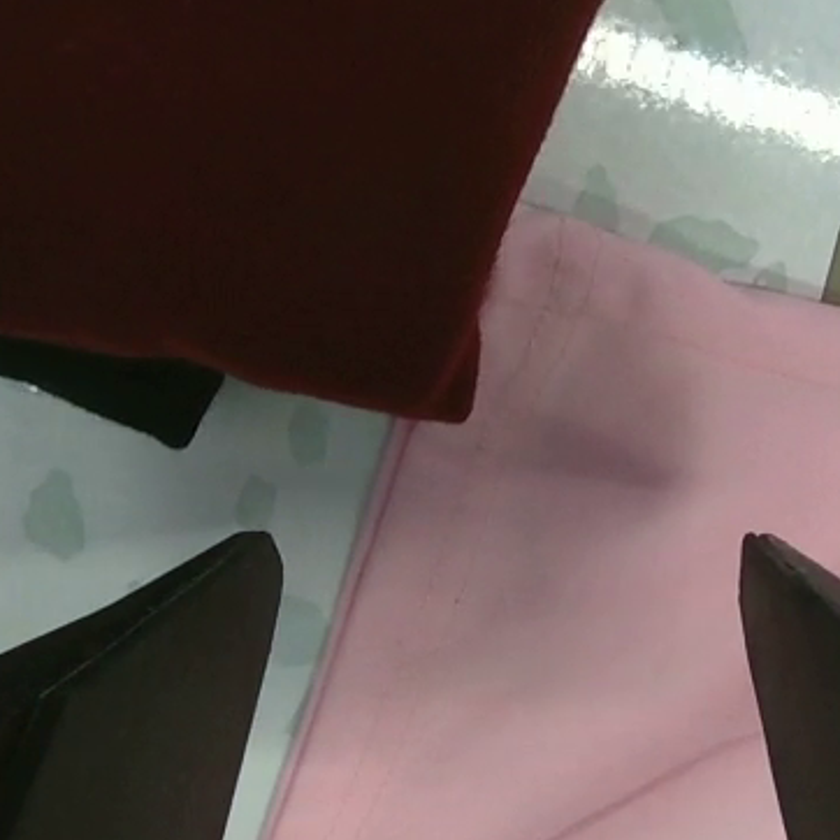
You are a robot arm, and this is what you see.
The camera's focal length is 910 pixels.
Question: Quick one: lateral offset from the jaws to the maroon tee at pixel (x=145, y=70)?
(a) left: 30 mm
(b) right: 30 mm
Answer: (a)

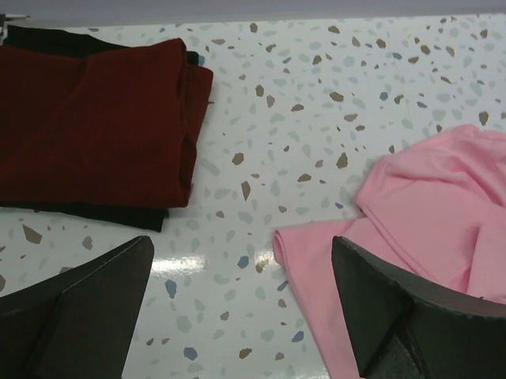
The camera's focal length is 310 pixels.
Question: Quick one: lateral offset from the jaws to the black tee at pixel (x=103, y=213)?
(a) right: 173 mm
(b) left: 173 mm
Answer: (b)

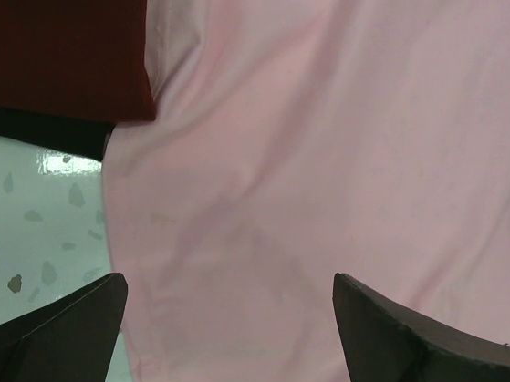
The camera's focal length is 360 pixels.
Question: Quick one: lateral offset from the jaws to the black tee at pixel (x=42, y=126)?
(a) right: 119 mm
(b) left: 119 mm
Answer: (b)

